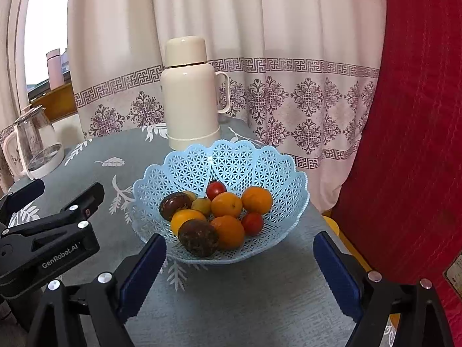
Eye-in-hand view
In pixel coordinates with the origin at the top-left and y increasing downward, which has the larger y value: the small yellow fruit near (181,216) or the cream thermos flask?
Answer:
The small yellow fruit.
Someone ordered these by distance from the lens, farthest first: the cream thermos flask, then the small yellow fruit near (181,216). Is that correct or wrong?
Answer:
Correct.
